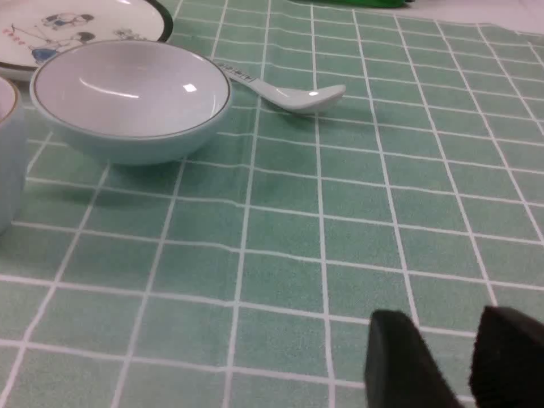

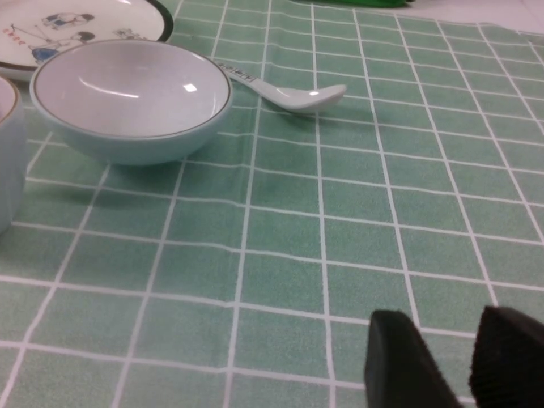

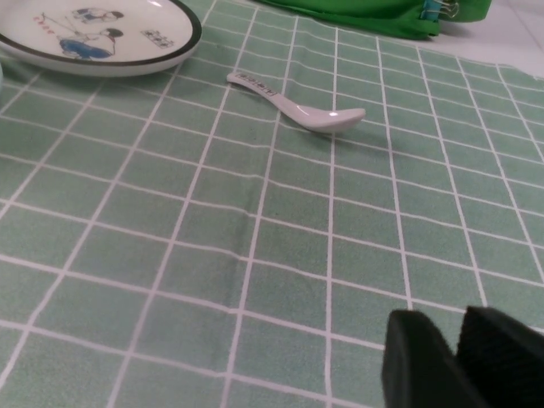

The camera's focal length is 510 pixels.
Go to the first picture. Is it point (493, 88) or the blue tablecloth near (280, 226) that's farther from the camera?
Point (493, 88) is deeper.
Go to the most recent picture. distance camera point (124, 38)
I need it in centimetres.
Estimated at 47.0 centimeters.
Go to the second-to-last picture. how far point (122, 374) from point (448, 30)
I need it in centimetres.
roughly 52.6 centimeters
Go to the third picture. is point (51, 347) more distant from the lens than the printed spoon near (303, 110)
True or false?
false
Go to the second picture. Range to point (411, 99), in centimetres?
Its depth is about 46.8 centimeters.
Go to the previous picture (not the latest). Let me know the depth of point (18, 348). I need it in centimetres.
I'd estimate 24.0 centimeters.
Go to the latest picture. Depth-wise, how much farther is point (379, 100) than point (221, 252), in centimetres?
Around 19.5 centimeters deeper.
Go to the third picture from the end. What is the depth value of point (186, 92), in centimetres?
Roughly 38.6 centimeters from the viewpoint.
